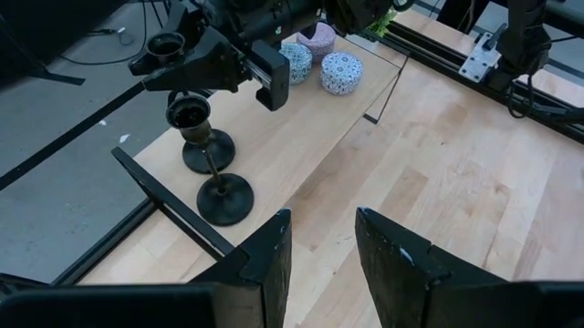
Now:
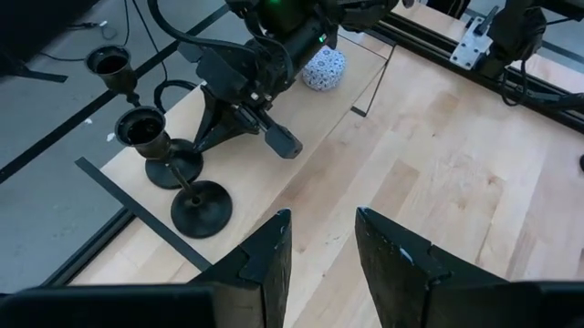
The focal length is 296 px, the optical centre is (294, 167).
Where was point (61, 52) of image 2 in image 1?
[80, 56]
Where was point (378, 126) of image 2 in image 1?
[389, 133]
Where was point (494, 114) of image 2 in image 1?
[501, 125]
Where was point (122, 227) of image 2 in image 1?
[144, 218]
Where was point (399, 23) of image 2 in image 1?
[410, 36]
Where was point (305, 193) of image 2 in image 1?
[317, 194]
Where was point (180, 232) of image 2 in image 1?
[205, 219]
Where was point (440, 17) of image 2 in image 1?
[450, 32]
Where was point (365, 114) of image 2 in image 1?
[376, 121]
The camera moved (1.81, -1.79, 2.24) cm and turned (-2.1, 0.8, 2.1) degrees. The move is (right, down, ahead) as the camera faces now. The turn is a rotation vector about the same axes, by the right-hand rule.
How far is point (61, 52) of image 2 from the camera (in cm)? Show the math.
Match in image 1: (80, 56)
Lens distortion: small
With the camera's turn undone = (80, 56) rotated by (2.1, -0.8, -2.1) degrees = (66, 50)
Parallax in x = 66 - 61 = 5 px, too small to triangulate
Depth by eye ≈ 177.0 cm
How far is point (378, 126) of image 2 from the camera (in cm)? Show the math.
Match in image 1: (389, 133)
Lens distortion: small
With the camera's turn undone = (389, 133) rotated by (2.1, -0.8, -2.1) degrees = (383, 119)
Parallax in y = 119 - 126 = -7 px, too small to triangulate
Depth by eye ≈ 59.0 cm
